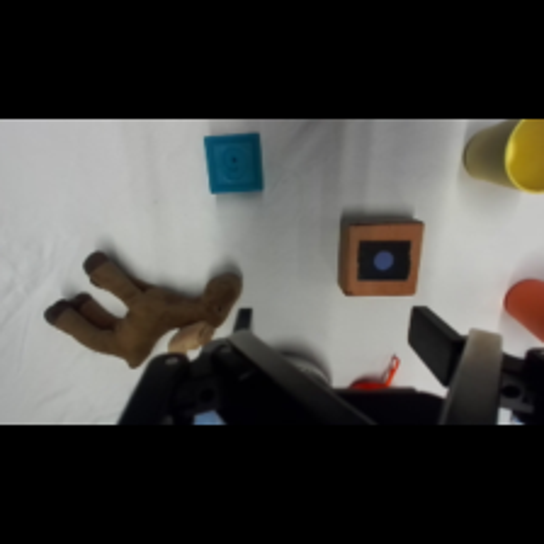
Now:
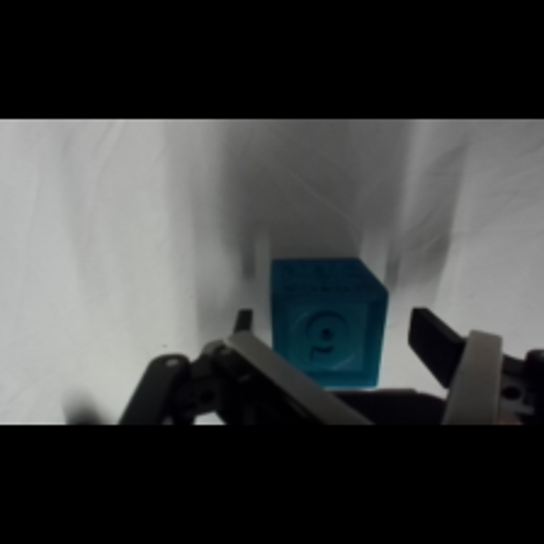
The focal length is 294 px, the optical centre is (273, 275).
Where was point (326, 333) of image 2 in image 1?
[234, 160]
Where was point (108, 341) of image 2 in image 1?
[123, 198]
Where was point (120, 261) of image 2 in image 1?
[130, 145]
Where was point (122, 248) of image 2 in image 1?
[131, 138]
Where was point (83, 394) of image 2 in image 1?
[109, 237]
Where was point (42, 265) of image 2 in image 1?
[87, 150]
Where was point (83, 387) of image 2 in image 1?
[109, 232]
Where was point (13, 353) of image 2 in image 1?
[67, 210]
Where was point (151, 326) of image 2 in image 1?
[148, 187]
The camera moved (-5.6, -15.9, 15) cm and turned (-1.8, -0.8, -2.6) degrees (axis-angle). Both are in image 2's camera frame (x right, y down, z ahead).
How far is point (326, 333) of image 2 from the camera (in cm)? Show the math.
In image 1: (234, 160)
Lens distortion: small
With the camera's turn undone = (234, 160) rotated by (1.8, 0.8, 2.6) degrees = (243, 148)
Parallax in y = 148 − 333 = -185 px
Pixels from centre = 148 − 275 = -127 px
Depth = (focal length × move down − pixels from centre × move ahead) ÷ parallax = (294 × (-15.9) − (-127) × 15) ÷ (-185) = (-4674.6 − (-1905)) ÷ (-185) = -2769.6 ÷ (-185) = 15.0 cm
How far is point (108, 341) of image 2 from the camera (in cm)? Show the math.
In image 1: (123, 198)
Lens distortion: small
With the camera's turn undone = (123, 198) rotated by (1.8, 0.8, 2.6) degrees = (131, 182)
Parallax in y = 182 − 341 = -159 px
Pixels from centre = 182 − 275 = -93 px
Depth = (focal length × move down − pixels from centre × move ahead) ÷ parallax = (294 × (-15.9) − (-93) × 15) ÷ (-159) = (-4674.6 − (-1395)) ÷ (-159) = -3279.6 ÷ (-159) = 20.6 cm
